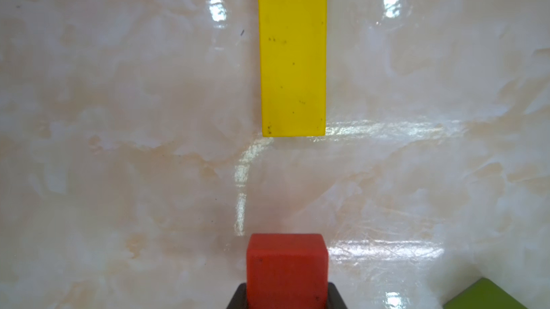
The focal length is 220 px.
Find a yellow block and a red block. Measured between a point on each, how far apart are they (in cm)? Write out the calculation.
Yellow block: pixel (291, 5), depth ≈ 9.7 cm
Red block: pixel (287, 289), depth ≈ 8.1 cm
Offset across the image ≈ 10.7 cm
Depth offset = 9.7 - 8.1 = 1.6 cm
Straight-line distance = √(offset across the image² + depth offset²) = √(10.7² + 1.6²) = 10.8 cm
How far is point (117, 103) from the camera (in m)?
0.119
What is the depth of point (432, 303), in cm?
13.2
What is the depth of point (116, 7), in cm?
11.2
